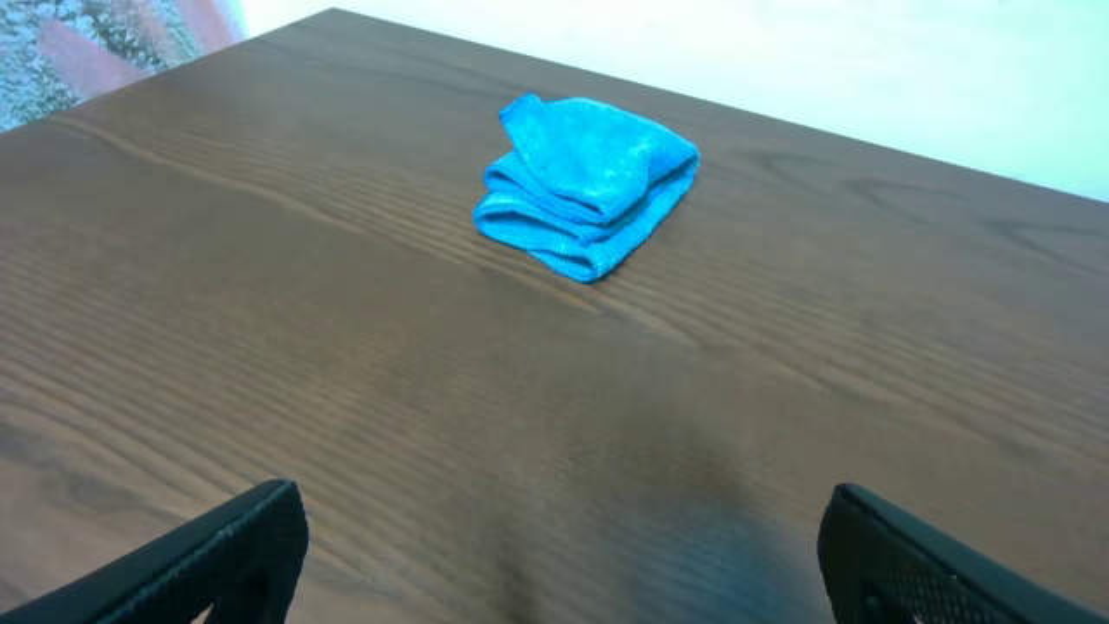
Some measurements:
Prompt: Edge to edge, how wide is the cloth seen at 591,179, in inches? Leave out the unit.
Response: 5

